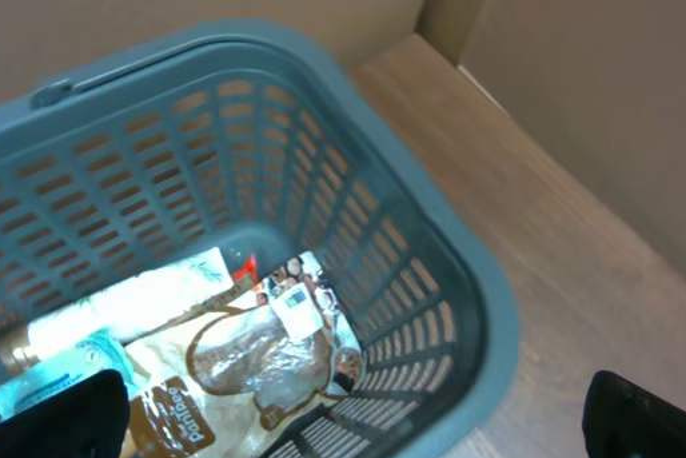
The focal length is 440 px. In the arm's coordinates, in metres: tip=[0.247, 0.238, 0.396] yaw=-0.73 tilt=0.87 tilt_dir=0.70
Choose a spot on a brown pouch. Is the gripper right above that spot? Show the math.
Brown pouch: pixel (254, 363)
Where the gripper would land: (286, 418)
Gap right in the picture ~ -0.035 m
Gap up in the picture ~ 0.048 m
Picture right, in the arm's axes = (cos(yaw), sin(yaw)) = (cos(-0.73), sin(-0.73)) = (0.745, -0.667)
Picture up, in the arm's axes = (-sin(yaw), cos(yaw)) = (0.667, 0.745)
Move = gap right * picture right + gap up * picture up = -0.035 * (0.745, -0.667) + 0.048 * (0.667, 0.745) = (0.006, 0.059) m
New position = tip + move = (0.247, 0.238) + (0.006, 0.059) = (0.253, 0.297) m
Distance to move = sqrt(0.006**2 + 0.059**2) = 0.059 m
Lined up (within 0.02 m)? 0.059 >= 0.02, so no
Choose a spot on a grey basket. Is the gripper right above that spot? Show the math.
Grey basket: pixel (455, 267)
Where the gripper would land: (286, 418)
Gap right in the picture ~ 0.081 m
Gap up in the picture ~ 0.077 m
Picture right, in the arm's axes = (cos(yaw), sin(yaw)) = (cos(-0.73), sin(-0.73)) = (0.745, -0.667)
Picture up, in the arm's axes = (-sin(yaw), cos(yaw)) = (0.667, 0.745)
Move = gap right * picture right + gap up * picture up = 0.081 * (0.745, -0.667) + 0.077 * (0.667, 0.745) = (0.112, 0.003) m
New position = tip + move = (0.247, 0.238) + (0.112, 0.003) = (0.359, 0.241) m
Distance to move = sqrt(0.112**2 + 0.003**2) = 0.112 m
Lined up (within 0.02 m)? 0.112 >= 0.02, so no
